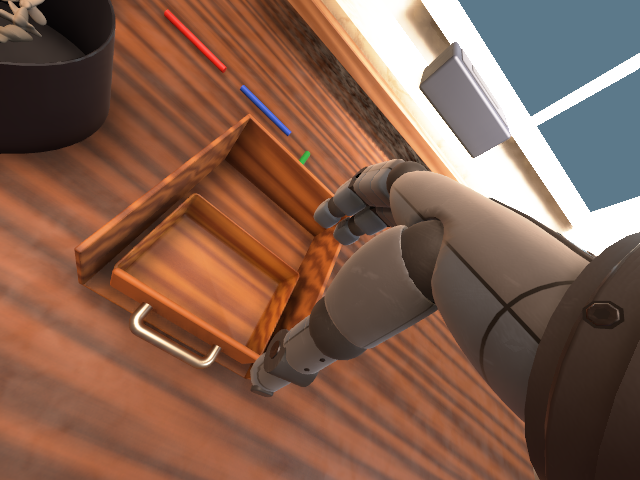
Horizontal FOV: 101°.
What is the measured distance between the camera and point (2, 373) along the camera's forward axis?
0.267 metres

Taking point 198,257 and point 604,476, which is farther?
point 198,257

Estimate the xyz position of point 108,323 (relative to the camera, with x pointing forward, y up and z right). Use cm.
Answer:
(33.2, -10.5, -26.5)

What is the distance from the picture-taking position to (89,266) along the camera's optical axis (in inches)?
11.54

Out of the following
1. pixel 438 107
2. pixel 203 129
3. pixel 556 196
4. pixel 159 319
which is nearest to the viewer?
pixel 159 319

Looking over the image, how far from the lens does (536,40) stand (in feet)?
3.871

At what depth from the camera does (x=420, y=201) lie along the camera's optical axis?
3.24 inches

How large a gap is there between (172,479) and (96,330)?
200 mm

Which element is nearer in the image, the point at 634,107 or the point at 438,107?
the point at 438,107

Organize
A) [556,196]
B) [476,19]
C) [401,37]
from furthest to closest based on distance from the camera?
[556,196] → [476,19] → [401,37]

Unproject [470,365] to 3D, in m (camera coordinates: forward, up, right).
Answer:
(0.820, -0.389, 0.466)

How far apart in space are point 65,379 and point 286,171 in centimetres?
41.1

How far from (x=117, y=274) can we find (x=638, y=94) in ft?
6.584

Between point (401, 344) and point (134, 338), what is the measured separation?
1.834ft

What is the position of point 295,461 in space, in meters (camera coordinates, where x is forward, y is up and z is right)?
(0.407, -0.341, -0.038)

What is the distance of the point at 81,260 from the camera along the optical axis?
0.259 m

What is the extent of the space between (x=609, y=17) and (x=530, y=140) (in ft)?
1.615

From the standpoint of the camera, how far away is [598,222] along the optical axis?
1.582m

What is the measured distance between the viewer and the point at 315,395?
1.533ft

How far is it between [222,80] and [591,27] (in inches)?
60.27

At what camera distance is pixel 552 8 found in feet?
3.610

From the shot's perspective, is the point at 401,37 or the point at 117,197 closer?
the point at 117,197

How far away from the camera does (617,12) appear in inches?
41.43
